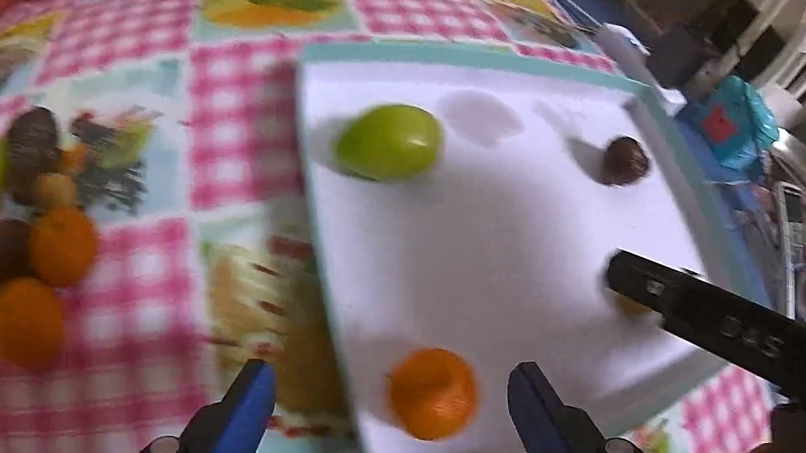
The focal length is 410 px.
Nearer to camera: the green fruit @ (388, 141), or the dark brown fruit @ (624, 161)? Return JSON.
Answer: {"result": "green fruit"}
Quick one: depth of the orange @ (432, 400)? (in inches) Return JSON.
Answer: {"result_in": 5.5}
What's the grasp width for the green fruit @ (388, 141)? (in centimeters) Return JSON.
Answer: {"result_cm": 3.7}
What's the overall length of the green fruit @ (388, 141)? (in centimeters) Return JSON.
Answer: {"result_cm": 5.2}
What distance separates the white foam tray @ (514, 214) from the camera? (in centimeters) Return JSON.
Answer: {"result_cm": 21.6}
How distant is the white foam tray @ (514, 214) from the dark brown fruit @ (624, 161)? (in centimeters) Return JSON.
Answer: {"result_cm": 8.9}
